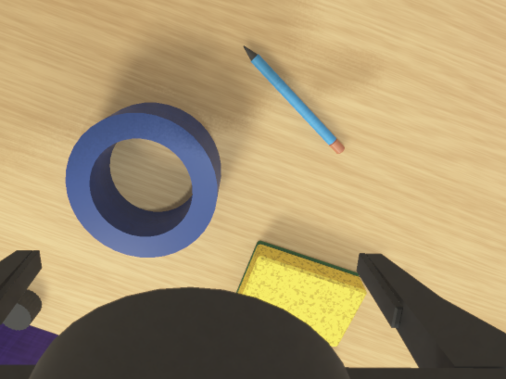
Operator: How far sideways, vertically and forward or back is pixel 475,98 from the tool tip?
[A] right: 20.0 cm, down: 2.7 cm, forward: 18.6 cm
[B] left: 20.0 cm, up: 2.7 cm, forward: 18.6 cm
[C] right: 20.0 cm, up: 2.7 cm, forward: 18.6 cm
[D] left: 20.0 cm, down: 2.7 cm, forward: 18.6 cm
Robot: C
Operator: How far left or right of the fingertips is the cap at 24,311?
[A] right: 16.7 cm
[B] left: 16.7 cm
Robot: B
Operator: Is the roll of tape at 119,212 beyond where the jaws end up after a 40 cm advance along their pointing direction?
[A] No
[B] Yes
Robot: A
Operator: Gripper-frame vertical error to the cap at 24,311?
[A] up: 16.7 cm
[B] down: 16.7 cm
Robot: B
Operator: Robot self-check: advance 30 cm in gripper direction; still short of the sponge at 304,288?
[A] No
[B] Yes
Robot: A
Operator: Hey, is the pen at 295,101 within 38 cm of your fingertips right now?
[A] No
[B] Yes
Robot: B
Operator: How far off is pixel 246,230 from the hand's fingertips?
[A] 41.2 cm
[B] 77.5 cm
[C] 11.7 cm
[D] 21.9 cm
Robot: D
